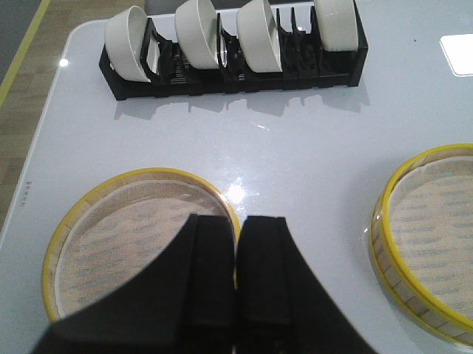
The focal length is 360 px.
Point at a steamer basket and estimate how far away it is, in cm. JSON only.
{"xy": [122, 224], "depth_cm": 46.2}
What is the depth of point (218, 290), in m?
0.081
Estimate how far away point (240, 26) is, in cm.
53.0
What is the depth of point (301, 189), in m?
0.495
